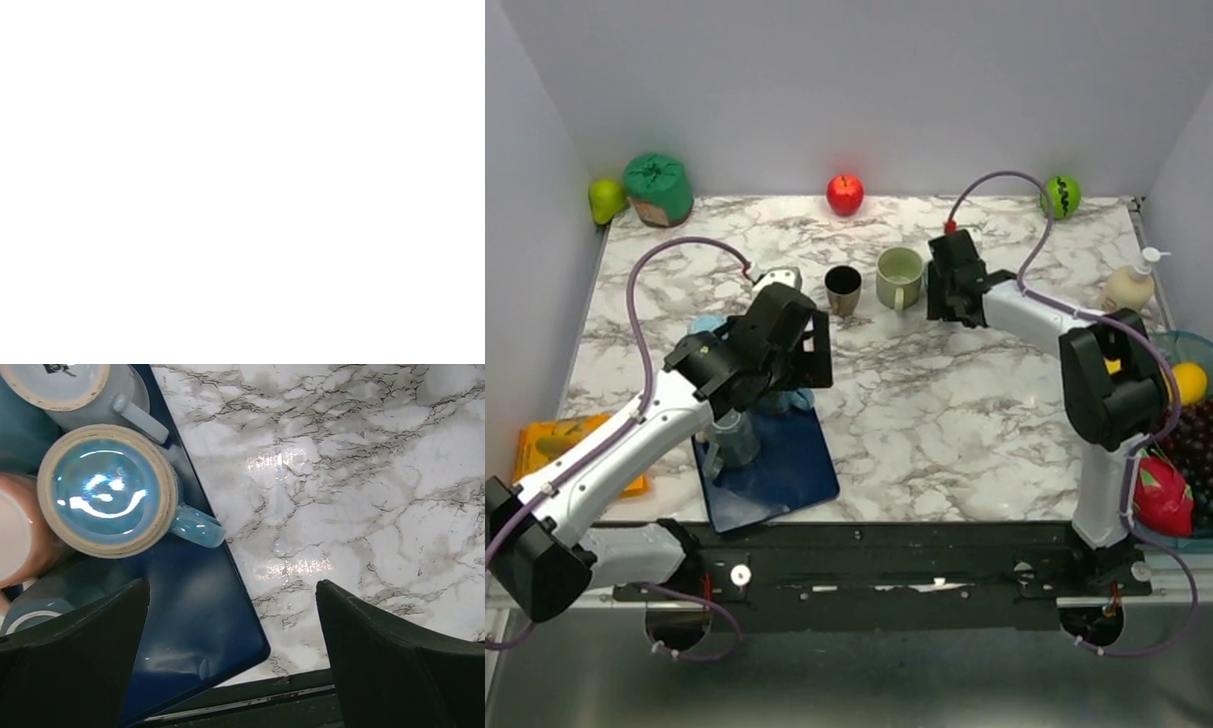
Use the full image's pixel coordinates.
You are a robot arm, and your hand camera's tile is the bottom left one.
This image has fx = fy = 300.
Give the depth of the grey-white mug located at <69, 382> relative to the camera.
0.187 meters
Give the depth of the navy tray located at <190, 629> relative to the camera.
0.325 meters
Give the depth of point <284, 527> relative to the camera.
0.326 meters
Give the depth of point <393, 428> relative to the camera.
0.328 meters
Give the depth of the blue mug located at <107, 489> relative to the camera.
0.182 meters
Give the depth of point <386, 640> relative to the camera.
0.076 meters
